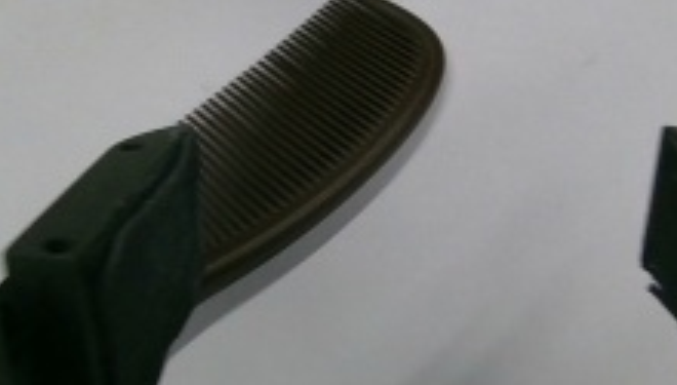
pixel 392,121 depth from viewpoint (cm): 17.7
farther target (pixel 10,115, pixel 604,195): pixel 10,115
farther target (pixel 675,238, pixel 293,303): pixel 293,303
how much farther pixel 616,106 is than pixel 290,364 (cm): 2.3
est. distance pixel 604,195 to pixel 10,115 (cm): 16.6
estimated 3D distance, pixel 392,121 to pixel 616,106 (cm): 6.2
